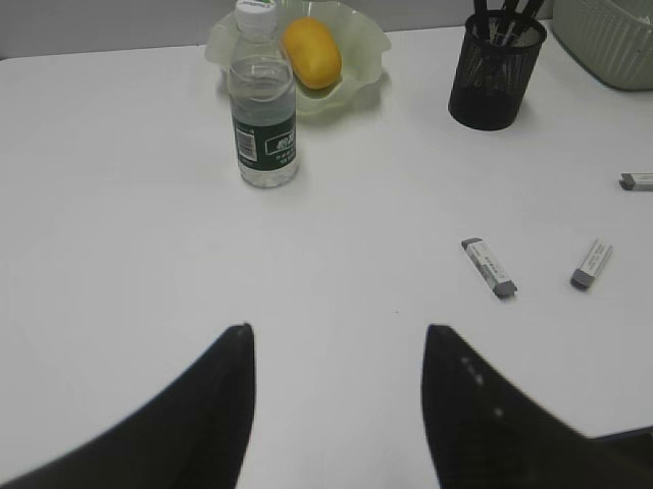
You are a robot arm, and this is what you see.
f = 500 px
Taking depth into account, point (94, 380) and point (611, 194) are 486 millimeters apart.
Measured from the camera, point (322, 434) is 334 millimeters away.
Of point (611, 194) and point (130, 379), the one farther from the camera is point (611, 194).
